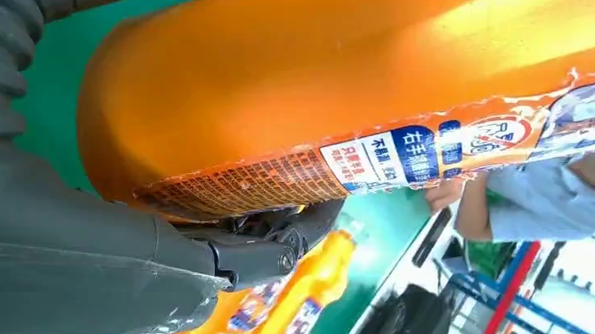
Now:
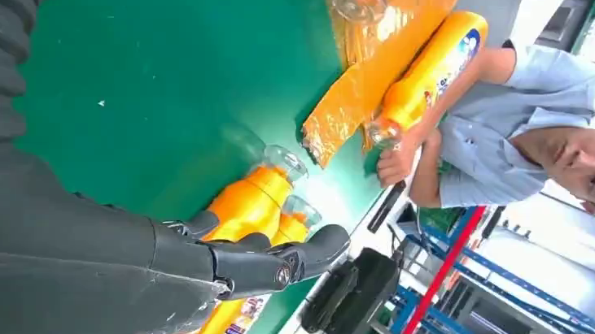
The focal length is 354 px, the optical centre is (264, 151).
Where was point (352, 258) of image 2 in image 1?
[397, 293]
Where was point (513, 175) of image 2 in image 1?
[575, 205]
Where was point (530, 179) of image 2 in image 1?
out of view
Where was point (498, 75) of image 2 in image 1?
hidden
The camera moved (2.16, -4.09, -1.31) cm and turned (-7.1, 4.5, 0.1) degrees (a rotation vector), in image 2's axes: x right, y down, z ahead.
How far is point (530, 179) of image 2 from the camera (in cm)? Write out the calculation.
Same point in image 1: out of view, so can't triangulate
Estimated depth ≈ 80.1 cm
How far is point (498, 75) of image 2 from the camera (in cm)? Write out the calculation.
Same point in image 1: hidden, so can't triangulate
Estimated depth ≈ 72.3 cm
